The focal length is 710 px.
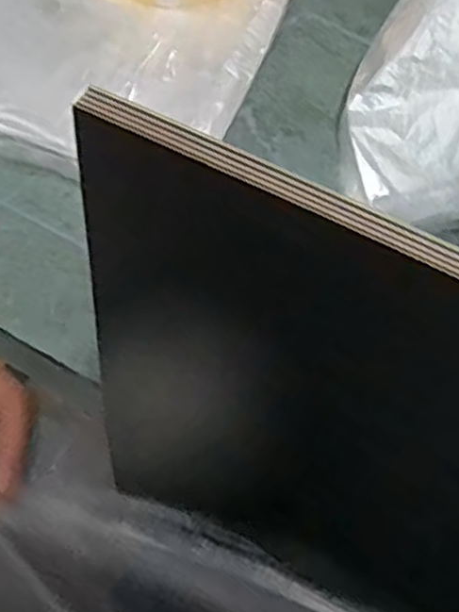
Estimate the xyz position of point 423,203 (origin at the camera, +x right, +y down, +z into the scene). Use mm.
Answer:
(112, -59, 397)

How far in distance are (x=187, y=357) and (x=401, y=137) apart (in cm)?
17.5

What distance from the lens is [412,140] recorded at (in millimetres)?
396

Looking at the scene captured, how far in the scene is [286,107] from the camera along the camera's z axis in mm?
453

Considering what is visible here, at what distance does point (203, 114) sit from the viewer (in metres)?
0.441

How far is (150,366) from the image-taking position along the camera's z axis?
0.390 meters

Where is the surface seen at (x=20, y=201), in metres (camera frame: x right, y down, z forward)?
(-0.126, -0.064, 0.440)

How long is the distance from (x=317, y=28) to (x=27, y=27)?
0.193 metres

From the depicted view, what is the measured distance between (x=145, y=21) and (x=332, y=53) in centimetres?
12.7

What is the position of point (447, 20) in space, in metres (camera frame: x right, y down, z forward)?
(0.119, -0.156, 0.370)

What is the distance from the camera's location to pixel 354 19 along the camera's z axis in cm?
48.9

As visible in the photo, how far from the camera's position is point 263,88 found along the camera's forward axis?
45.8 centimetres

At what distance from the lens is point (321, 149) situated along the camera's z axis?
17.20 inches

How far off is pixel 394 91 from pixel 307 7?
0.129 m

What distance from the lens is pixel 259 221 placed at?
0.384 m

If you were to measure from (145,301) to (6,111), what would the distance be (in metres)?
0.162

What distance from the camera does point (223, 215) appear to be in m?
0.379

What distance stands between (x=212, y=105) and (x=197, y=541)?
0.276 m
